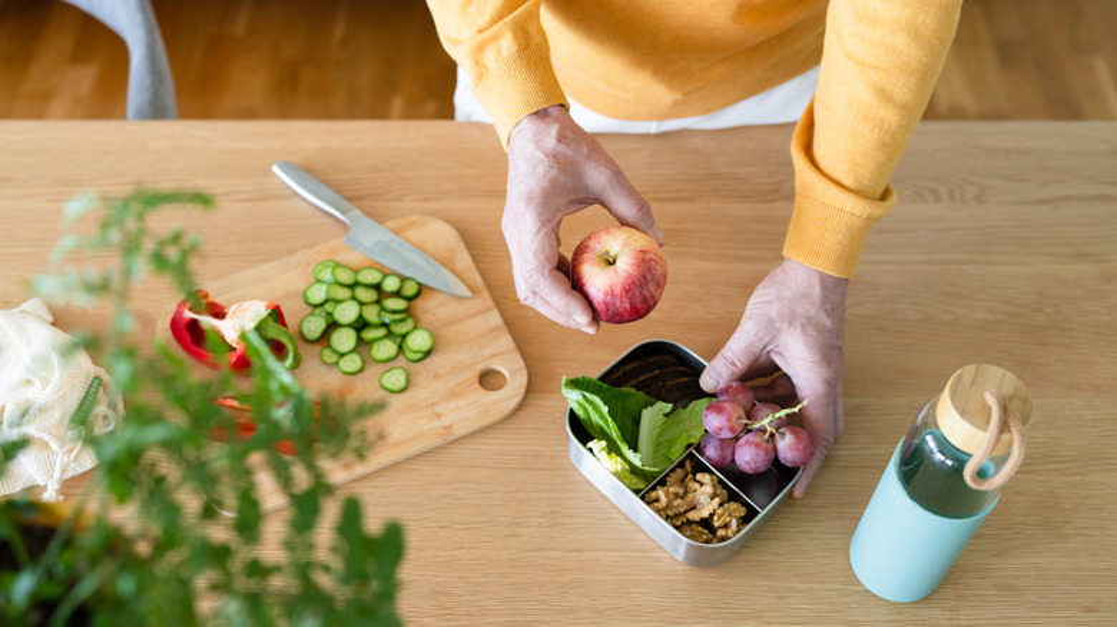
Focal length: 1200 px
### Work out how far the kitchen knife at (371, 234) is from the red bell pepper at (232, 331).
6.3 inches

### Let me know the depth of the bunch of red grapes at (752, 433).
34.5 inches

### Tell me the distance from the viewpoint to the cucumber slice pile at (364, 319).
39.1 inches

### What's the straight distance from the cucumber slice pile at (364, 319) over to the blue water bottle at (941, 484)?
18.6 inches

